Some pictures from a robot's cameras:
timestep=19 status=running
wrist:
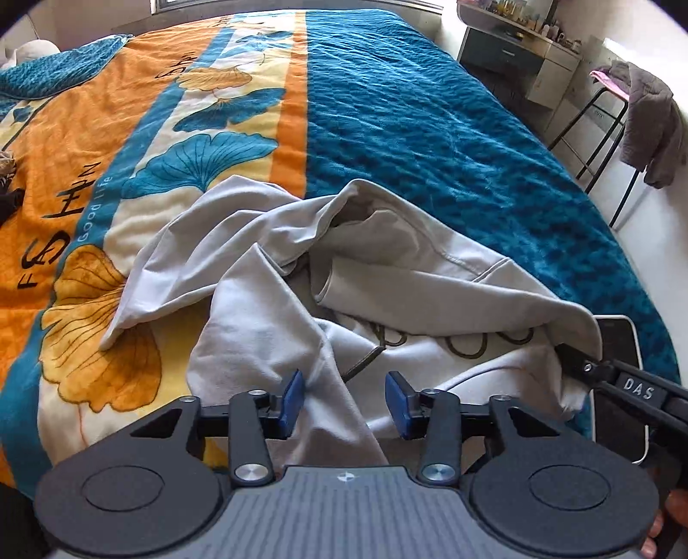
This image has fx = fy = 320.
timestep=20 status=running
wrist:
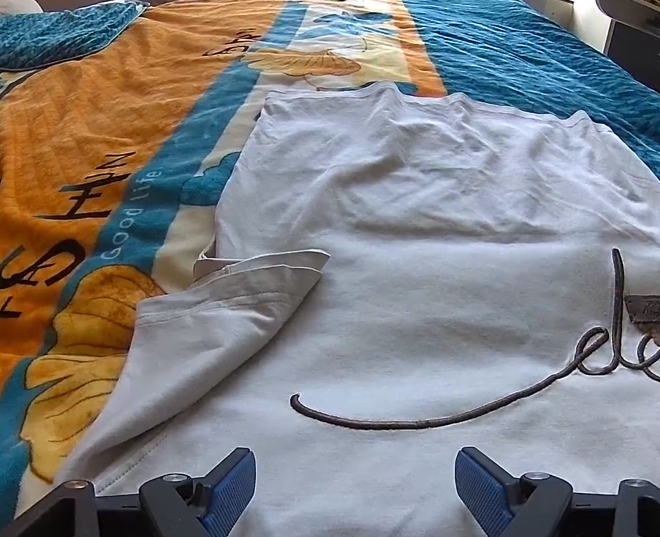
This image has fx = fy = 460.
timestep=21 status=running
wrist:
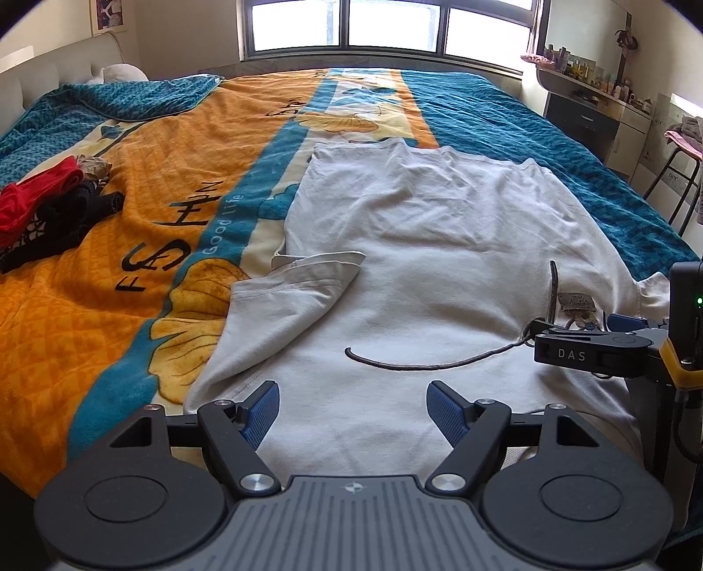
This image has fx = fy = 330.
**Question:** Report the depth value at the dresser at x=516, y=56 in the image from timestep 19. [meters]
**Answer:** 1.302

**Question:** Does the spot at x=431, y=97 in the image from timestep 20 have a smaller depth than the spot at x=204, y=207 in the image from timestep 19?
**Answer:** no

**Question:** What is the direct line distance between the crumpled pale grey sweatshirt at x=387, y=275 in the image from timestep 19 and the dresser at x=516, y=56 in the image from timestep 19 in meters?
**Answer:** 2.078

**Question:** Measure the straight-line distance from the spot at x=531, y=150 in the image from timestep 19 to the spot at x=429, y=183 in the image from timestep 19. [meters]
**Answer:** 0.222

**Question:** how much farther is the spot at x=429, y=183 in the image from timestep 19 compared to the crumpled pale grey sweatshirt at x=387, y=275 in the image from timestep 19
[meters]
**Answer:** 0.129

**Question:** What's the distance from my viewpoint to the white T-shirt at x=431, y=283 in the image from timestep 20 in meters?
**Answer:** 0.276

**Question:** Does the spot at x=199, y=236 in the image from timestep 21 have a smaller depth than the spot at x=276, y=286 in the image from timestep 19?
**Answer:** no

